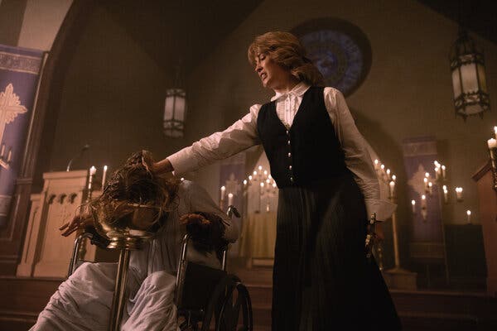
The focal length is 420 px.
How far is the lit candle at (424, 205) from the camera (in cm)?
576.6
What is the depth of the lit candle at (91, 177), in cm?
366.8
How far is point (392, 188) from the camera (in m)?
4.758
